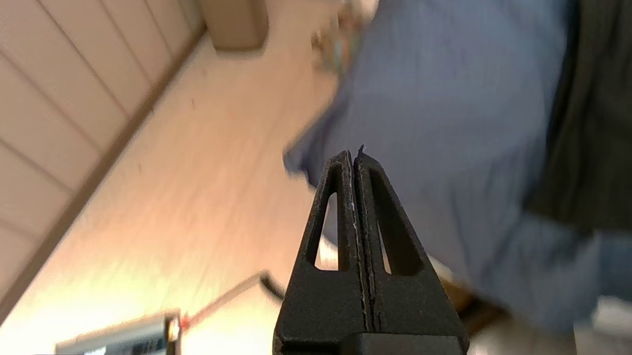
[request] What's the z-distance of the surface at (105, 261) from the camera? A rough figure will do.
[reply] 93 cm
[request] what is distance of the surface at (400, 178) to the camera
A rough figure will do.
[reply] 32 cm
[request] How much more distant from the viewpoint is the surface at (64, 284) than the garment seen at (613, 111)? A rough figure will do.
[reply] 67 cm
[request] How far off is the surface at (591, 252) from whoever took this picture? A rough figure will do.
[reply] 29 cm
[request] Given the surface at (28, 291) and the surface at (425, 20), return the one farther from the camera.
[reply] The surface at (28, 291)
